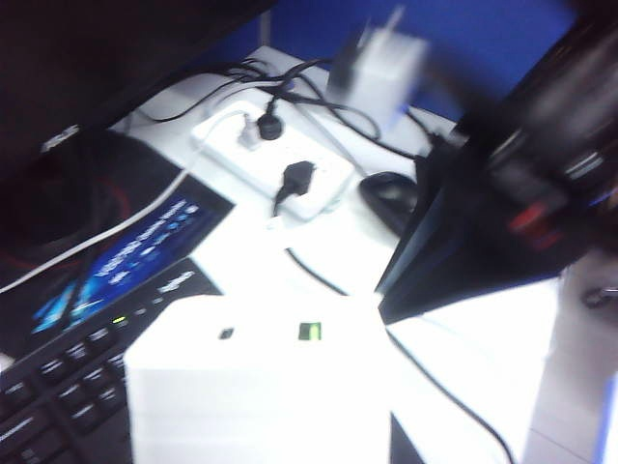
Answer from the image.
In the depth comparison of the green-tongued port @ (309, 332) and the spot at pixel (19, 296), the closer one is the green-tongued port @ (309, 332).
The depth of the spot at pixel (423, 193) is twenty-one centimetres.
The camera sees the spot at pixel (548, 34) at a depth of fifty-eight centimetres.
